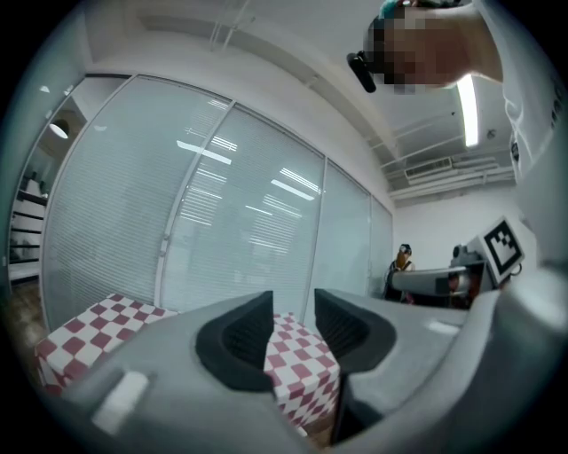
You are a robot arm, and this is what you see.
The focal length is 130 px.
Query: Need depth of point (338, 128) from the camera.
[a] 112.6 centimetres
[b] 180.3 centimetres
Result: [b]
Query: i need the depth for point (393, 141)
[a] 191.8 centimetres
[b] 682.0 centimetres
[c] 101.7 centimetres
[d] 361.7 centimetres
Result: [a]
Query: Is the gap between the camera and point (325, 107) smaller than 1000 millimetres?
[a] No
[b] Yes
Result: [a]
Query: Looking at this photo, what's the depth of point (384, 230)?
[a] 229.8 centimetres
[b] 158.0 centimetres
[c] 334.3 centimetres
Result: [a]
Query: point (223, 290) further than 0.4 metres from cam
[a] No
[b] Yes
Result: [b]
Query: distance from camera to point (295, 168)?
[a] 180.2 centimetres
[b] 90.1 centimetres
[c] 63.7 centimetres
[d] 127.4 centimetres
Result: [d]
